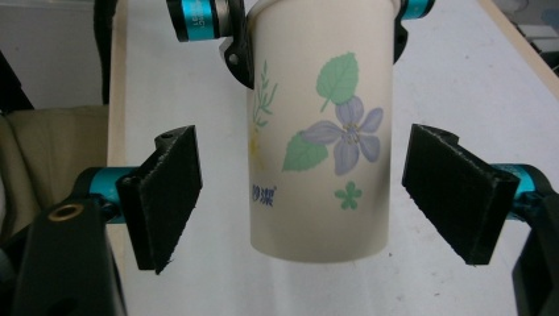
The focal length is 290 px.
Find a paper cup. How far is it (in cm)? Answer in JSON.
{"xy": [319, 103], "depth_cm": 8.1}
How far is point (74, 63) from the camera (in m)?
1.02
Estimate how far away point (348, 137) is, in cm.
8.5
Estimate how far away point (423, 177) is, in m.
0.09
